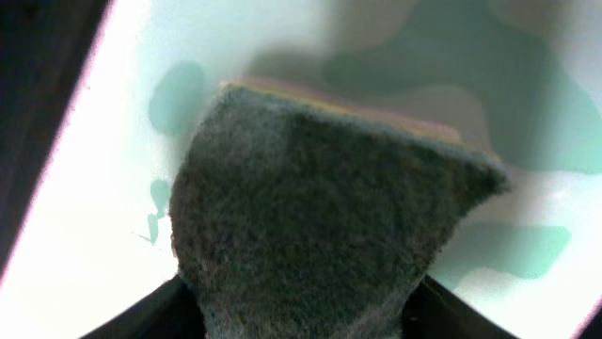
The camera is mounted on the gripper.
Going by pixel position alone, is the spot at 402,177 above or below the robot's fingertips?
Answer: Above.
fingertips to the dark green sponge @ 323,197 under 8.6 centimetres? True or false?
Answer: True.
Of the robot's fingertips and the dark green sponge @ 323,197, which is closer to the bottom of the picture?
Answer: The robot's fingertips.
